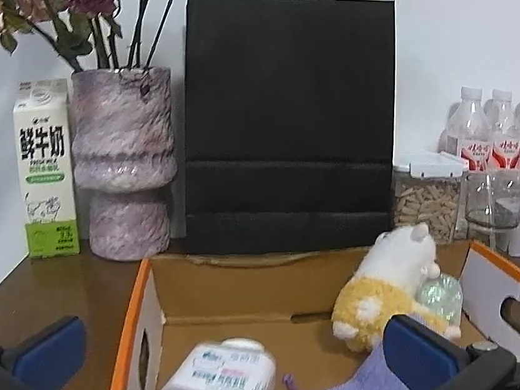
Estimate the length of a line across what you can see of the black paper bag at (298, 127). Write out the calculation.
Physical span ~ 25.3 cm
Opposite edges: (183, 125), (394, 129)
Span in the image = sqrt((394 - 183)**2 + (129 - 125)**2) = 211 px
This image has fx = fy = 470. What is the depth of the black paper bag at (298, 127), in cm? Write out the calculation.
Depth = focal length * physical span / span in the image = 470 * 25.3 / 211 = 56.4 cm
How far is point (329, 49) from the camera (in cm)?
52.2
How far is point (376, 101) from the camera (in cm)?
53.1
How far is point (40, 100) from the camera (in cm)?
55.2
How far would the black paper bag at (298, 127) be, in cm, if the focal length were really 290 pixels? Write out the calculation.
Depth = focal length * physical span / span in the image = 290 * 25.3 / 211 = 34.8 cm
